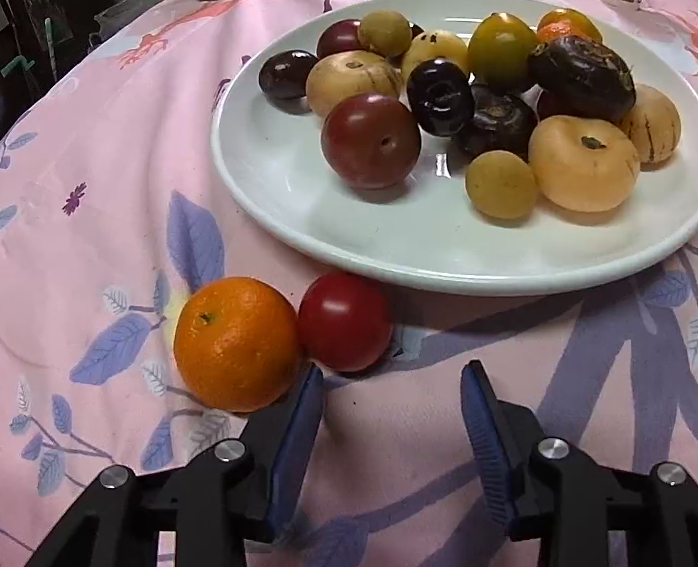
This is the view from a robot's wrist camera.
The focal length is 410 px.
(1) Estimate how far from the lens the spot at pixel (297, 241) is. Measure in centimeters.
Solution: 12.7 centimeters from the camera.
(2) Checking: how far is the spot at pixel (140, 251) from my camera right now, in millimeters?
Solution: Roughly 189 millimeters.
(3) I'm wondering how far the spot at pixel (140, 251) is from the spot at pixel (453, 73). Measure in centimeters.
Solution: Roughly 16.8 centimeters in a straight line.
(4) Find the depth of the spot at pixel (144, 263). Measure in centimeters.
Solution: The spot at pixel (144, 263) sits about 18.4 centimeters away.
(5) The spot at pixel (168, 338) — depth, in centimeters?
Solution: I'd say 14.8 centimeters.
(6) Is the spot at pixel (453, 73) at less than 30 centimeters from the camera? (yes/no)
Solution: Yes
